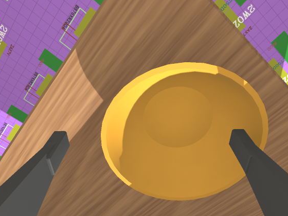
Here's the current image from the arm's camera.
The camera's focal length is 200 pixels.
Work out how far the bowl at (182, 130) is from the spot at (184, 171).
A) 1.0 cm
B) 3.1 cm
C) 1.8 cm
D) 0.6 cm

B)

depth of the spot at (88, 107)
A) 37.7 cm
B) 9.4 cm
C) 23.7 cm
D) 14.9 cm

D)

How far is the bowl at (182, 130) from where the picture was taken?
A) 7.0 cm
B) 14.9 cm
C) 31.7 cm
D) 3.3 cm

B)

Check the photo: how much farther is the spot at (66, 37) than the spot at (170, 81)?
A) 76.7 cm
B) 267.6 cm
C) 143.2 cm

A)

How far is the spot at (88, 107) away from the spot at (146, 104)?
A) 11.8 cm
B) 19.5 cm
C) 4.3 cm
D) 7.1 cm

C)

Say the depth of the spot at (140, 126).
A) 21.8 cm
B) 32.3 cm
C) 14.8 cm
D) 47.9 cm

C)

Let me know the depth of the spot at (155, 67).
A) 8.5 cm
B) 13.4 cm
C) 5.4 cm
D) 21.1 cm

B)

